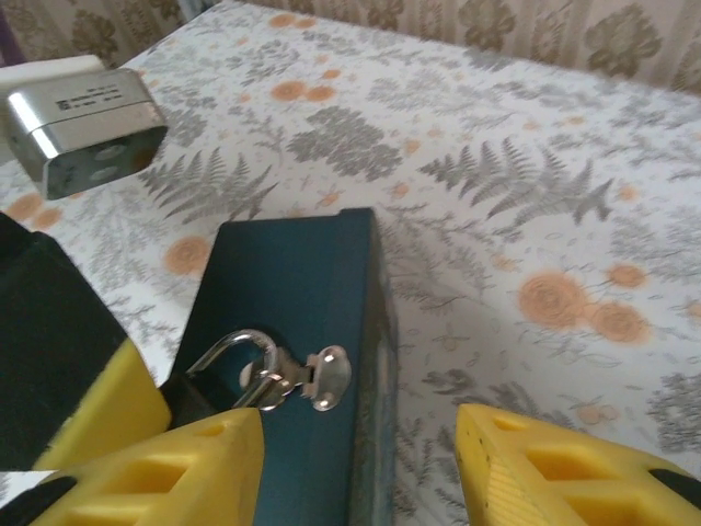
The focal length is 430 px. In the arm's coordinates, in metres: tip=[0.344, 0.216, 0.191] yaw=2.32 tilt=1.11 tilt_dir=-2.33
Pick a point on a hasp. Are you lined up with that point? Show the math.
Hasp: at (323, 378)
Spot straight below the gripper: (401, 525)
Offset right in the picture ≈ -0.019 m
Offset up in the picture ≈ 0.033 m
Picture right, in the arm's axes = (cos(yaw), sin(yaw)) = (cos(2.32), sin(2.32)) = (-0.681, 0.732)
Picture up, in the arm's axes = (-sin(yaw), cos(yaw)) = (-0.732, -0.681)
Move = offset right × picture right + offset up × picture up = -0.019 × (-0.681, 0.732) + 0.033 × (-0.732, -0.681) = (-0.011, -0.036) m
New position = tip + move = (0.344, 0.216) + (-0.011, -0.036) = (0.333, 0.180) m
Distance to move = √((-0.011)² + (-0.036)²) = 0.038 m
Lined up (within 0.02 m)? 0.038 ≥ 0.02, so no
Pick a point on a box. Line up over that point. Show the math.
Box: at (297, 284)
Spot straight below the gripper: (401, 525)
Offset right in the picture ≈ -0.030 m
Offset up in the picture ≈ 0.072 m
Picture right, in the arm's axes = (cos(yaw), sin(yaw)) = (cos(2.32), sin(2.32)) = (-0.681, 0.732)
Picture up, in the arm's axes = (-sin(yaw), cos(yaw)) = (-0.732, -0.681)
Move = offset right × picture right + offset up × picture up = -0.030 × (-0.681, 0.732) + 0.072 × (-0.732, -0.681) = (-0.032, -0.071) m
New position = tip + move = (0.344, 0.216) + (-0.032, -0.071) = (0.312, 0.145) m
Distance to move = √((-0.032)² + (-0.071)²) = 0.078 m
Lined up already (within 0.02 m)? 0.078 ≥ 0.02, so no
